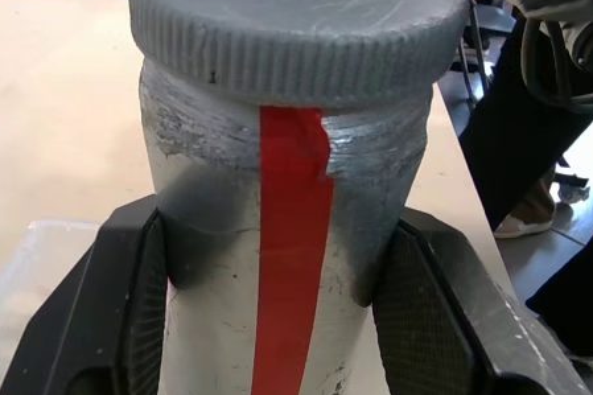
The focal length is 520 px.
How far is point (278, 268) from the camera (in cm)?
7.6
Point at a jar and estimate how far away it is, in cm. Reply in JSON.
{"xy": [272, 299], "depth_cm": 7.9}
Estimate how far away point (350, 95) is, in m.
0.061
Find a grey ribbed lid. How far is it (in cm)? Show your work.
Location: (296, 1)
Opposite edges: (131, 6), (464, 24)
Size in the image = √((464 - 131)² + (24 - 6)²) = 333 px
Real size ≈ 4.3 cm
Distance = focal length · real size / size in the image = 520 · 4.3 / 333 = 6.7 cm
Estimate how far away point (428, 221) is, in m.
0.081
